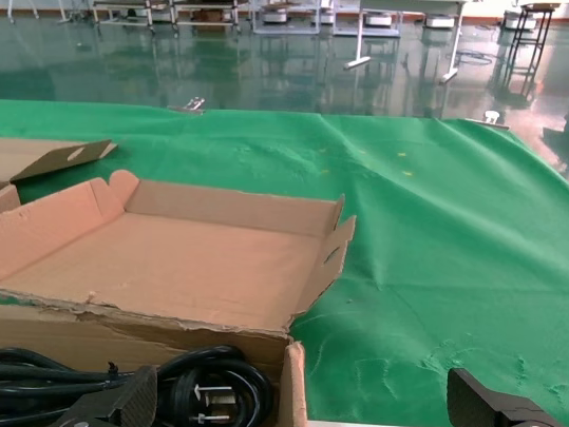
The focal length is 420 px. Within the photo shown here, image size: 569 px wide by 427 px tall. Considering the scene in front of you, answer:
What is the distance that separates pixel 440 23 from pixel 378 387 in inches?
189.00

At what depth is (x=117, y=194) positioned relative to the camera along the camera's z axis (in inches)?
17.69

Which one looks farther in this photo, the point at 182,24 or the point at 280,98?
the point at 182,24

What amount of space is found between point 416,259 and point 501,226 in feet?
0.38

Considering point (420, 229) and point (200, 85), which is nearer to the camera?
point (420, 229)

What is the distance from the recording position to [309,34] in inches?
169.47

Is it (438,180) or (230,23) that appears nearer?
(438,180)

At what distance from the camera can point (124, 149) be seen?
0.59m

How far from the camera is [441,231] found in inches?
16.42

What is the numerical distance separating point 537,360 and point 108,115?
27.49 inches

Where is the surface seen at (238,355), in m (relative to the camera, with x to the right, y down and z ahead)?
(-0.028, 0.087, 0.252)

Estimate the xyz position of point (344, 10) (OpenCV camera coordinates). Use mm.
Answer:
(634, -2149, 4307)

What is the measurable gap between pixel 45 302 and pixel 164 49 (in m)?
4.21

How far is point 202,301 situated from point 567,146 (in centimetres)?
251.7

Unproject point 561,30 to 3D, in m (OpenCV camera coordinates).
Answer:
(2.979, -1.979, 4.346)

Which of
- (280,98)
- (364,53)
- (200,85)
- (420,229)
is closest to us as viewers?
(420,229)

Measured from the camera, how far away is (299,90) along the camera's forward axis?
2966mm

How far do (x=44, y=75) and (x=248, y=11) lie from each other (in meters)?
2.36

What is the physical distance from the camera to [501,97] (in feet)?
9.26

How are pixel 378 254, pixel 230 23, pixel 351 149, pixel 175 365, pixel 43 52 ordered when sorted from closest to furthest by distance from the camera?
pixel 175 365 < pixel 378 254 < pixel 351 149 < pixel 43 52 < pixel 230 23

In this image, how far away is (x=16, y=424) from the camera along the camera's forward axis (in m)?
0.23

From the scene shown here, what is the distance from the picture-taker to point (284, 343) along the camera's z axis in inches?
9.93

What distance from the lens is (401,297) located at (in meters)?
0.34
